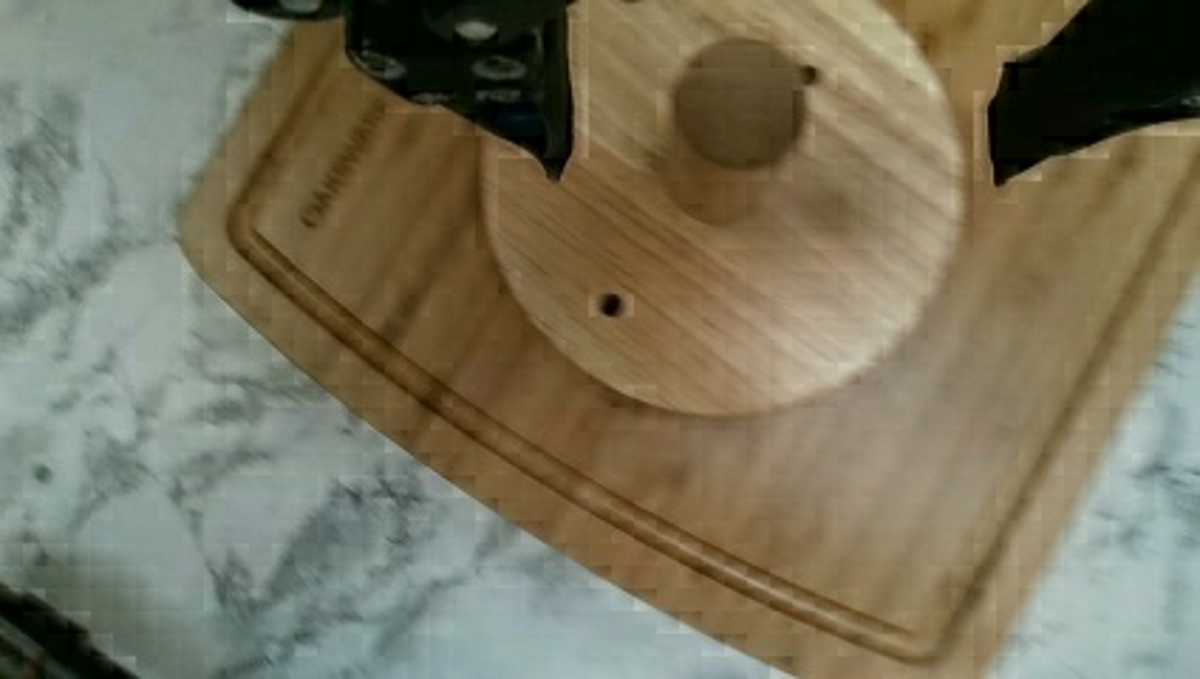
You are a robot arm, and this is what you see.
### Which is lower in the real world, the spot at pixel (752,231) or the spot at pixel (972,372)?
The spot at pixel (972,372) is lower.

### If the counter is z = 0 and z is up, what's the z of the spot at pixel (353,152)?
It's 0.021 metres up.

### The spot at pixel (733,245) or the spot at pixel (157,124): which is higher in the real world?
The spot at pixel (733,245) is higher.

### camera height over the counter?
It's 0.301 metres up.

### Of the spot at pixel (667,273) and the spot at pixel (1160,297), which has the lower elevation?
It's the spot at pixel (1160,297).

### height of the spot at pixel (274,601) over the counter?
It's 0.000 metres up.

